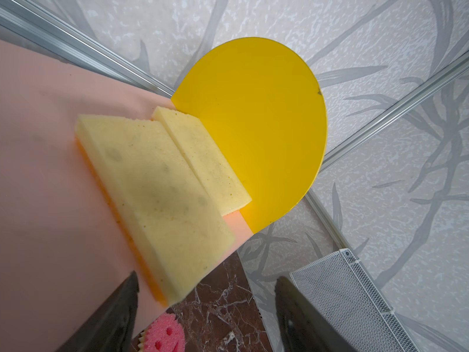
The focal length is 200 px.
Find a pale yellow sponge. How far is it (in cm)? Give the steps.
Location: (190, 136)
Edges: (168, 108), (240, 208)
Span in the image = √((240 - 168)² + (208 - 108)²) = 123 px
True span ≈ 11.7 cm
Distance = focal length × true span / span in the image = 200 × 11.7 / 123 = 19.0 cm
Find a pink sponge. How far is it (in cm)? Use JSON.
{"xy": [161, 338], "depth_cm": 43.6}
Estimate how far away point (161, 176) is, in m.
0.135
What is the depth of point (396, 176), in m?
0.595
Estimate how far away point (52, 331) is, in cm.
7.7
